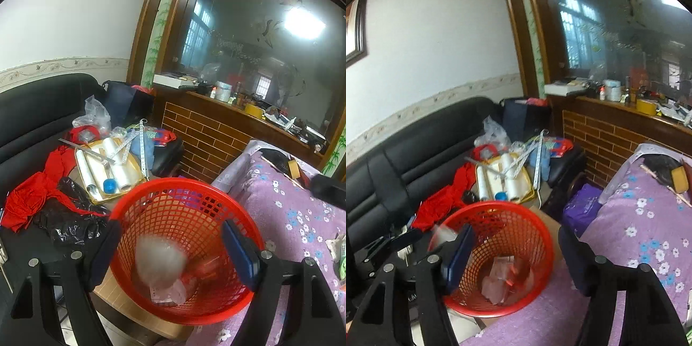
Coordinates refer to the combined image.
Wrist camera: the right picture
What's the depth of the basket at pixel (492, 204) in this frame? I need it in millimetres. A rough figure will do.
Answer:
~296 mm
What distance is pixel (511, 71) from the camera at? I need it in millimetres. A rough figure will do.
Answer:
~1289 mm
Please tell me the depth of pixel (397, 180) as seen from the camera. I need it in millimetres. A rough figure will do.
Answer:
~770 mm
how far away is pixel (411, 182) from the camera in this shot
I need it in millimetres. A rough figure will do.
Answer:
~835 mm
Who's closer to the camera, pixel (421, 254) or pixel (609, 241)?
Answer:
pixel (609, 241)
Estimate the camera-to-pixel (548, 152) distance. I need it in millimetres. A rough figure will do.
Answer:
~916 mm
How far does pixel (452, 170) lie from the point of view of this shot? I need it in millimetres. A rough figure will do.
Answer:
~957 mm
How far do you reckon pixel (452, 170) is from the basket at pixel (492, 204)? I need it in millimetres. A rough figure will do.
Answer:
~757 mm
